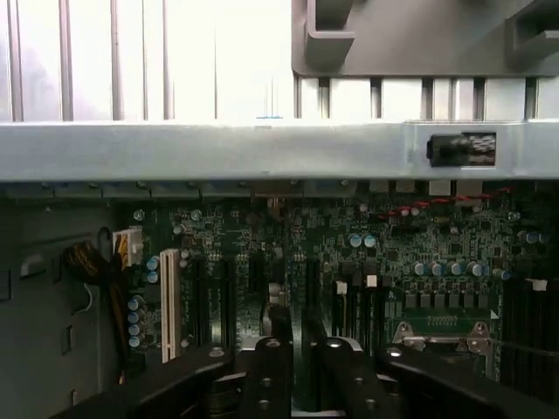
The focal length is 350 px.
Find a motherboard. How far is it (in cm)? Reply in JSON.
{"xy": [404, 265], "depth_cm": 24.7}
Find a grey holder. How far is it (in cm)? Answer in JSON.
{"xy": [342, 38], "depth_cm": 21.8}
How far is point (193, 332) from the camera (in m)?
0.249
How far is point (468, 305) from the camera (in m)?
0.242
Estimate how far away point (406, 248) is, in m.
0.247
